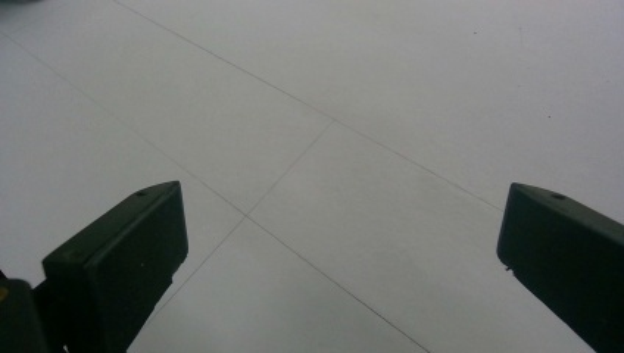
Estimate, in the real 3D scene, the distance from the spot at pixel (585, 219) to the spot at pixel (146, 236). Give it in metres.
0.096 metres
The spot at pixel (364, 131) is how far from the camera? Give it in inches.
8.8 inches
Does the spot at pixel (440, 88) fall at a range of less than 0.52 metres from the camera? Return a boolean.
True
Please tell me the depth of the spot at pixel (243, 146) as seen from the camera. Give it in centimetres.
22.2 centimetres
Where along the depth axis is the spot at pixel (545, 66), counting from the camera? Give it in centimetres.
24.8 centimetres
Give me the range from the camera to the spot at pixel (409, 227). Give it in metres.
0.188 metres
